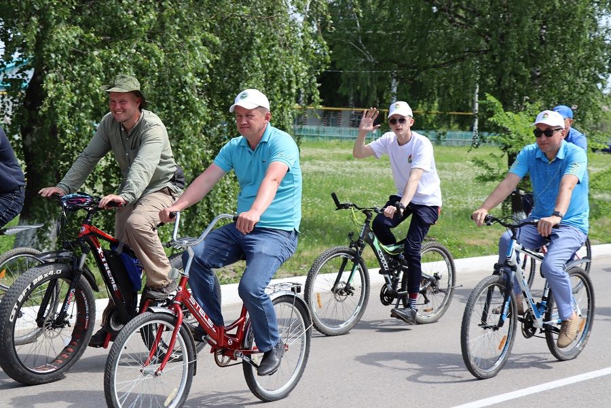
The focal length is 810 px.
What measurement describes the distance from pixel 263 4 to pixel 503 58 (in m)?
5.56

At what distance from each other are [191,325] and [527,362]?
2.76m

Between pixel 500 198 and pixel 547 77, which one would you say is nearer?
pixel 500 198

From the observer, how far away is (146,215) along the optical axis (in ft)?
18.4

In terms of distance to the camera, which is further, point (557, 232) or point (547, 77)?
point (547, 77)

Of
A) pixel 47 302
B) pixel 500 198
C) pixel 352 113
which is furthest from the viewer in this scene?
pixel 352 113

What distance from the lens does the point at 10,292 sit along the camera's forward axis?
4965mm

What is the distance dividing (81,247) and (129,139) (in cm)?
97

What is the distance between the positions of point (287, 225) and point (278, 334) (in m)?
0.67

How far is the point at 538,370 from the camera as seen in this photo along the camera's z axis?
6.10m

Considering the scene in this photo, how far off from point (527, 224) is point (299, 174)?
6.21 ft

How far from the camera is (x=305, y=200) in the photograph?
17797 mm

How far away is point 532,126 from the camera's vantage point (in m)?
11.4

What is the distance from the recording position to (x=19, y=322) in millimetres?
5211

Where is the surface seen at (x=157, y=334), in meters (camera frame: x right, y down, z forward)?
(-0.80, 0.70, 4.40)

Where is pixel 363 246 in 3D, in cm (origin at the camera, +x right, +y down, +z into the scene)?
(50, 37, 703)

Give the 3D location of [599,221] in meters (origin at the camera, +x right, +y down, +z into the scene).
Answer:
(5.62, 0.33, 15.56)

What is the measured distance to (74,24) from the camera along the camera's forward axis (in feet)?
27.8

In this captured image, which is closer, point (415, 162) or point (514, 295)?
point (514, 295)

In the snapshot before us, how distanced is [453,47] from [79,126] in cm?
853

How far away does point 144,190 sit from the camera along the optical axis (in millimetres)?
5914

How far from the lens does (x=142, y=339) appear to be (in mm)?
4391

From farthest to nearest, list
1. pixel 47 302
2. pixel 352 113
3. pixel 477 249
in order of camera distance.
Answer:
1. pixel 352 113
2. pixel 477 249
3. pixel 47 302
